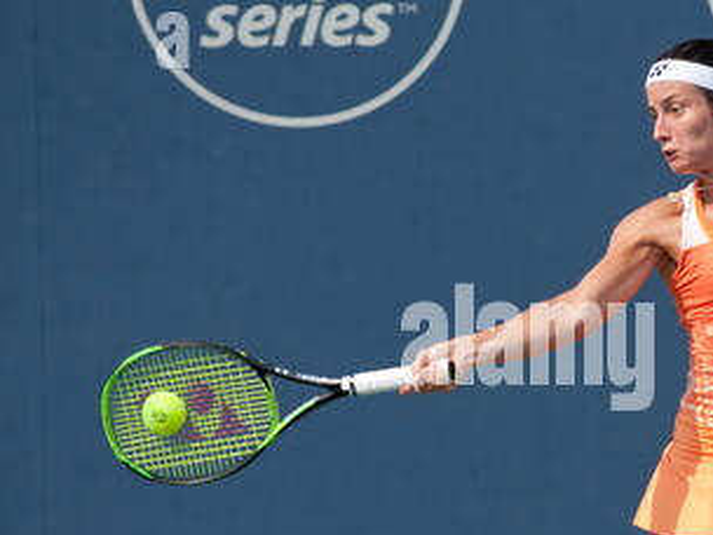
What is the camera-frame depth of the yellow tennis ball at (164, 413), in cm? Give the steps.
Edge pixels: (141, 413), (187, 413)
Actual size parallel to the image plane ≈ 10.9 cm
Apparent size = 187 − 141 = 46 px
Focal length ≈ 3370 px
Depth = focal length × actual size / apparent size = 3370 × 10.9 / 46 = 798.5 cm
